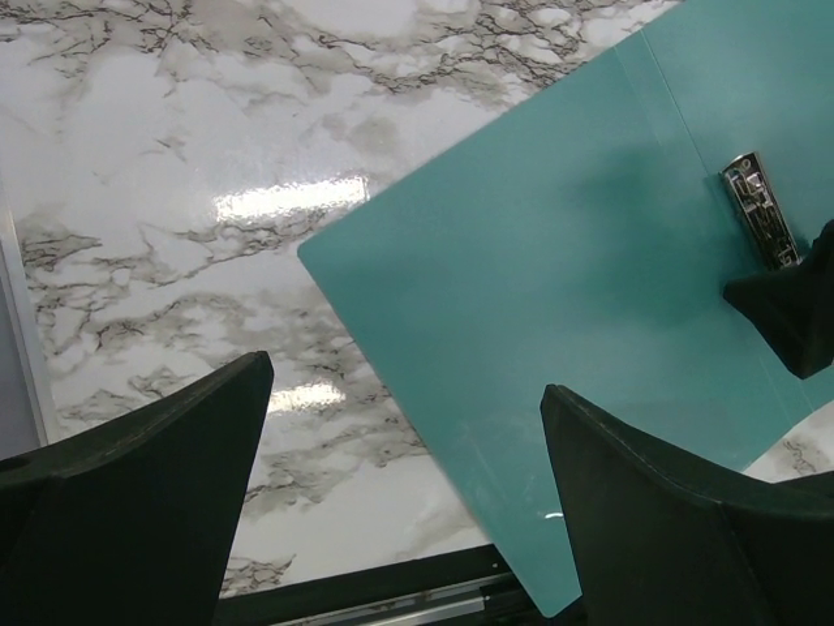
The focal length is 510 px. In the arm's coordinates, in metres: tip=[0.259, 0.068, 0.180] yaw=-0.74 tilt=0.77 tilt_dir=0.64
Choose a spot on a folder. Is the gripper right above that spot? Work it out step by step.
Folder: pixel (563, 251)
Going straight down, the gripper lands at: (362, 318)
Offset right in the image ≈ 0.130 m
Offset up in the image ≈ 0.040 m
Image right, in the arm's axes = (cos(yaw), sin(yaw)) = (cos(-0.74), sin(-0.74)) = (0.738, -0.674)
Image up, in the arm's axes = (-sin(yaw), cos(yaw)) = (0.674, 0.738)
Move = offset right * image right + offset up * image up = 0.130 * (0.738, -0.674) + 0.040 * (0.674, 0.738) = (0.123, -0.058) m
Goal = tip + move = (0.259, 0.068) + (0.123, -0.058) = (0.382, 0.010) m
Length of the move = sqrt(0.123^2 + (-0.058)^2) = 0.136 m
Lined up (within 0.02 m)? 0.136 >= 0.02, so no
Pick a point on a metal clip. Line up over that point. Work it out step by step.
Metal clip: pixel (746, 179)
Going straight down, the gripper lands at: (362, 318)
Offset right in the image ≈ 0.259 m
Offset up in the image ≈ 0.087 m
Image right, in the arm's axes = (cos(yaw), sin(yaw)) = (cos(-0.74), sin(-0.74)) = (0.738, -0.674)
Image up, in the arm's axes = (-sin(yaw), cos(yaw)) = (0.674, 0.738)
Move = offset right * image right + offset up * image up = 0.259 * (0.738, -0.674) + 0.087 * (0.674, 0.738) = (0.250, -0.110) m
Goal = tip + move = (0.259, 0.068) + (0.250, -0.110) = (0.509, -0.042) m
Length of the move = sqrt(0.250^2 + (-0.110)^2) = 0.273 m
Lined up before the move (within 0.02 m)? 0.273 >= 0.02, so no
